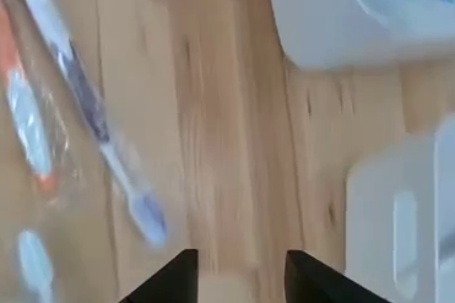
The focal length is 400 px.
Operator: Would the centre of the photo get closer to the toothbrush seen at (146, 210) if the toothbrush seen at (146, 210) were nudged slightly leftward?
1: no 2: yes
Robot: 1
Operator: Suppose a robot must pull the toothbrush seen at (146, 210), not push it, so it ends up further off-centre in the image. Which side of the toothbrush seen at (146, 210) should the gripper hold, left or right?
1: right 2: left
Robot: 2
